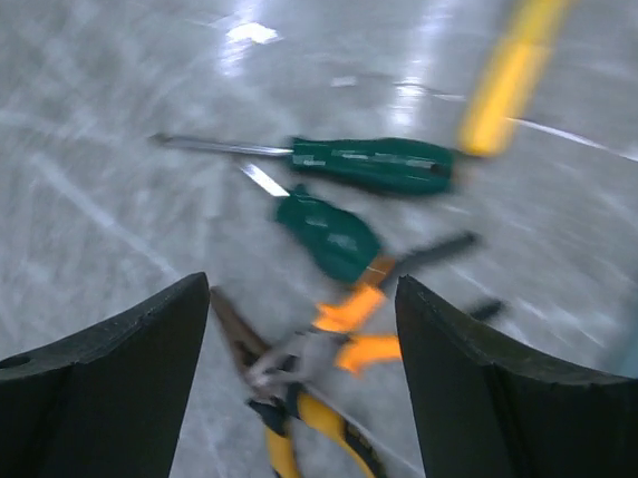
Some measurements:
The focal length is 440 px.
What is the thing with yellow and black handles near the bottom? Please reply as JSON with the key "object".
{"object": "pliers"}
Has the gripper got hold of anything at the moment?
No, its two dark fingers are spread apart and don't appear to be gripping anything.
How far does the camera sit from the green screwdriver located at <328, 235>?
I'd estimate 21.1 centimeters.
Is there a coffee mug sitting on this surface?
No, there's no mug.
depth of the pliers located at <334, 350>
The camera is 23.2 centimeters from the pliers located at <334, 350>.
